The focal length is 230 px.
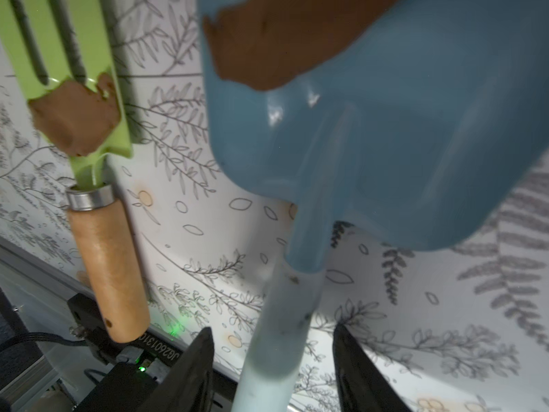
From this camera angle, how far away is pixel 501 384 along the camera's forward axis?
0.256ft

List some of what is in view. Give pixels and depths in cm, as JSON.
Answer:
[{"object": "blue trowel", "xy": [401, 142], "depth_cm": 5.9}, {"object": "sticker", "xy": [158, 351], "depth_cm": 16.7}]

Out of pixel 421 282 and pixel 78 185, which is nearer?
pixel 421 282

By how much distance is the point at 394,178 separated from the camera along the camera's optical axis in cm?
6.3

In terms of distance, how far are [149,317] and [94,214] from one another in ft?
0.236

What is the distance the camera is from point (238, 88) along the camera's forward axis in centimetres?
6.4

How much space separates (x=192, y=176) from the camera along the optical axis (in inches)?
3.75

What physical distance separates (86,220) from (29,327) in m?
0.406

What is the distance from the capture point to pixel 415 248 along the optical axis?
67 mm

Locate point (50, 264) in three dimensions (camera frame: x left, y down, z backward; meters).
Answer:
(0.205, 0.050, -0.207)

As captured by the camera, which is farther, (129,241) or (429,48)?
(129,241)

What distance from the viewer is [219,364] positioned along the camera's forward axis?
6.02 inches

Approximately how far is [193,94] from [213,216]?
45 mm

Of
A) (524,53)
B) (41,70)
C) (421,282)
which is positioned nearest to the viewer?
(524,53)

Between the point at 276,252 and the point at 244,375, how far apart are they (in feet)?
0.159

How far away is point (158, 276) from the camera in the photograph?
0.138 meters

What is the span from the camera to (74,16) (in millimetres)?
77

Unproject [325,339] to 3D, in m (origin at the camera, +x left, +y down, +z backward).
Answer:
(-0.023, 0.056, -0.103)
